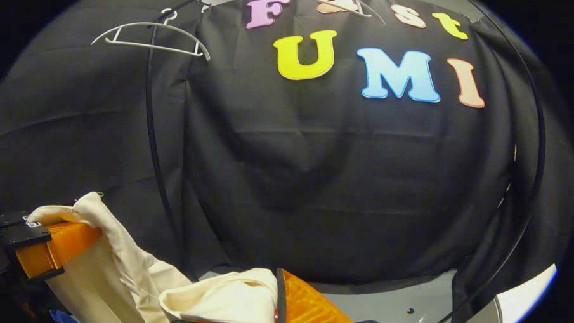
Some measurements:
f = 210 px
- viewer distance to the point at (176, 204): 78.6 cm
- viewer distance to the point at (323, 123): 77.1 cm
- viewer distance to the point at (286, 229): 81.8 cm
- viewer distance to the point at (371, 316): 62.3 cm
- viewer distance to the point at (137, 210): 61.5 cm
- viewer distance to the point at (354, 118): 74.2 cm
